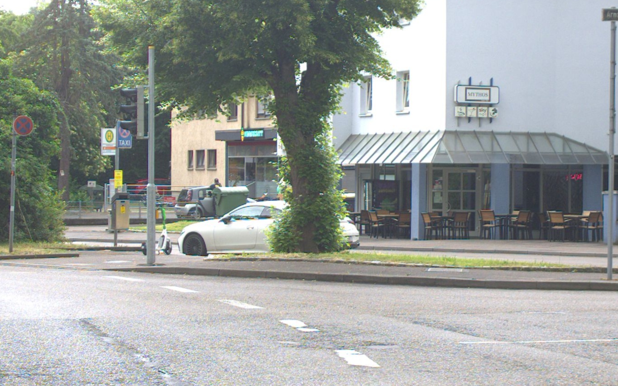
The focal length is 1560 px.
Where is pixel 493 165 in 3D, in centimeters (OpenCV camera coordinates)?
(615, -93, 5208)

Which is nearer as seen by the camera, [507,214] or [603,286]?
[603,286]

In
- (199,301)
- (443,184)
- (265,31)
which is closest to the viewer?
(199,301)

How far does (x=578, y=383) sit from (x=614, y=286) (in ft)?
37.6

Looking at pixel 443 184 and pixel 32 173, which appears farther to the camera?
pixel 443 184

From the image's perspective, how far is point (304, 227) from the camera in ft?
99.7

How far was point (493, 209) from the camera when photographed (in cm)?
5215

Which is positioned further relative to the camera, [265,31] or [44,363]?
[265,31]

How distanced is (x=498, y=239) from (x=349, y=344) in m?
31.7

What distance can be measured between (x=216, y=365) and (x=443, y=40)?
120 feet

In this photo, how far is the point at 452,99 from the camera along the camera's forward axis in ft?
158

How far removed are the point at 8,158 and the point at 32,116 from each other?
12.1 ft

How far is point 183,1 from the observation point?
98.8ft

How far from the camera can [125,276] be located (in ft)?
85.1

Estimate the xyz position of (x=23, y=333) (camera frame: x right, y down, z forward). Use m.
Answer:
(-2.87, 1.40, 15.64)

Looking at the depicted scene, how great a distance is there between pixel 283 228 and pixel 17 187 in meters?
7.87

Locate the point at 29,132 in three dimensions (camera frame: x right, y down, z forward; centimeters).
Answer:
(-649, -138, 3613)

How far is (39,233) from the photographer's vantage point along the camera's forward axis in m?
36.6

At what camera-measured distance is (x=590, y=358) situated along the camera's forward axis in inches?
556

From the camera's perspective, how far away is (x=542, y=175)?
187 feet

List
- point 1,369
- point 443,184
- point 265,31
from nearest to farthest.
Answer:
point 1,369 → point 265,31 → point 443,184

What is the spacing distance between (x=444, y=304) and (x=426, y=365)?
7.21 meters

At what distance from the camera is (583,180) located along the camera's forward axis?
5164 centimetres
